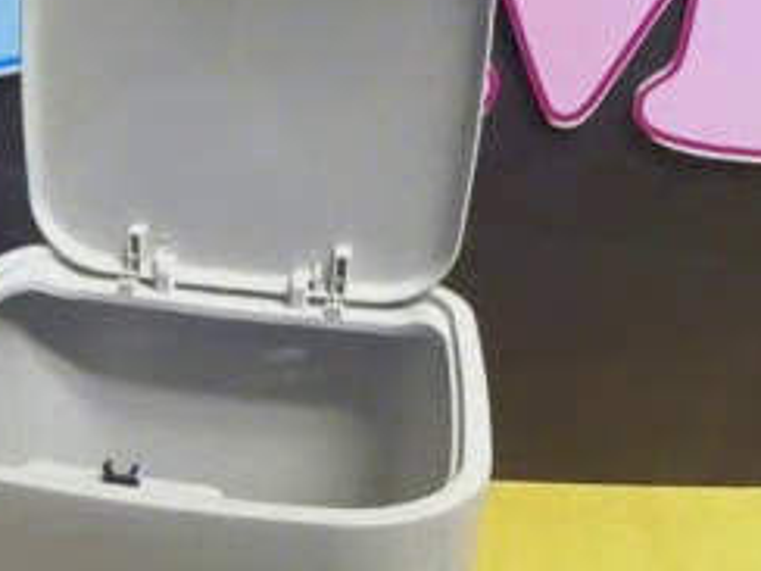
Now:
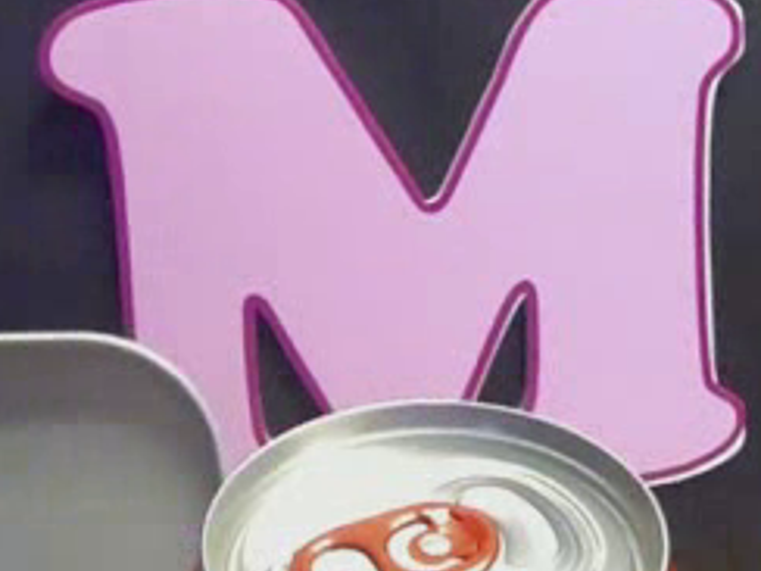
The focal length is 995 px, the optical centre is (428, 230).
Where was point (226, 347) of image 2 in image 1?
out of view
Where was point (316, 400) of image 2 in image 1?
[512, 20]
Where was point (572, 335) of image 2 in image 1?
[720, 17]
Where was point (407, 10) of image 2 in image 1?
out of view
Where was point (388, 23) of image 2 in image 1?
out of view
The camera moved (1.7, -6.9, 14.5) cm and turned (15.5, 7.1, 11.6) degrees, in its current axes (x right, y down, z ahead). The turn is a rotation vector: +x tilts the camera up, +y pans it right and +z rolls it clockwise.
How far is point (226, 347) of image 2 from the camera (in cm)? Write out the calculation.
In image 1: out of view, so can't triangulate
Depth ≈ 46.8 cm
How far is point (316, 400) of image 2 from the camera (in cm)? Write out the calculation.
In image 1: (512, 20)
Lens distortion: too large to triangulate
Depth ≈ 48.2 cm
